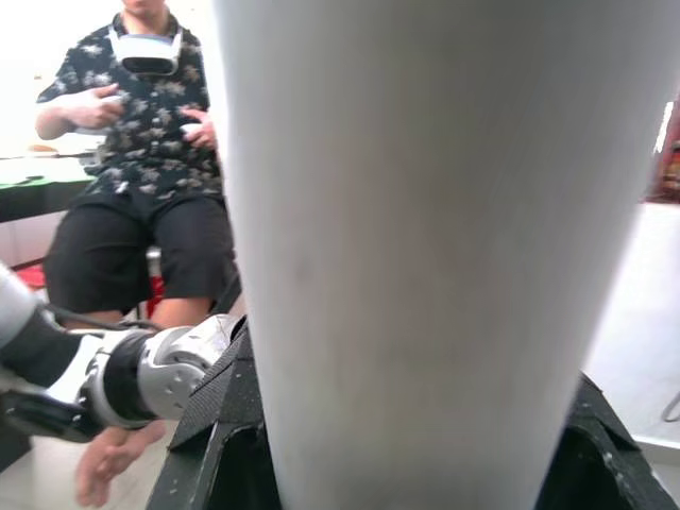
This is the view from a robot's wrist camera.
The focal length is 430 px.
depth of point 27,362 Point 27,362 has a depth from the camera of 29.5 cm.
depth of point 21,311 Point 21,311 has a depth from the camera of 29.0 cm.
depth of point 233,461 Point 233,461 has a depth from the camera of 6.1 cm.
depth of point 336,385 Point 336,385 has a depth from the camera of 5.5 cm.
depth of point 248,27 Point 248,27 has a depth from the camera of 4.4 cm.
